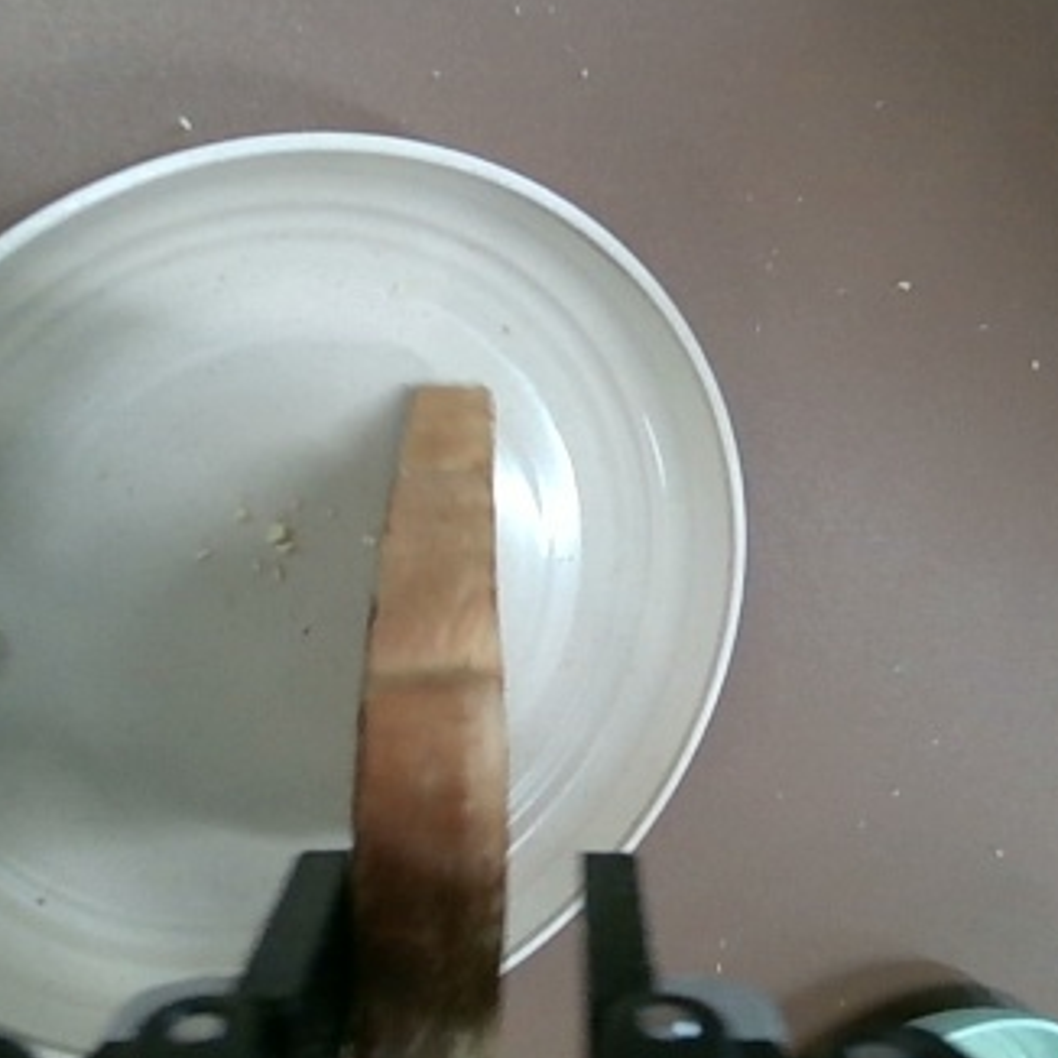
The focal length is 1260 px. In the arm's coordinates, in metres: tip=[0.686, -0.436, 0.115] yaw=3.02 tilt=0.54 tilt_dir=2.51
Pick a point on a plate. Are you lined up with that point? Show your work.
Plate: pixel (69, 566)
Where the gripper would land: (237, 588)
Error right in the image: about -0.032 m
Error up in the image: about 0.012 m
Image right, in the arm's axes = (cos(yaw), sin(yaw)) = (cos(3.02), sin(3.02)) = (-0.993, 0.121)
Image up, in the arm's axes = (-sin(yaw), cos(yaw)) = (-0.121, -0.993)
Move = error right * image right + error up * image up = -0.032 * (-0.993, 0.121) + 0.012 * (-0.121, -0.993) = (0.030, -0.016) m
Target = tip + move = (0.686, -0.436) + (0.030, -0.016) = (0.716, -0.452) m
Distance to move = sqrt(0.030^2 + (-0.016)^2) = 0.034 m
Lined up (within 0.02 m)? 0.034 >= 0.02, so no
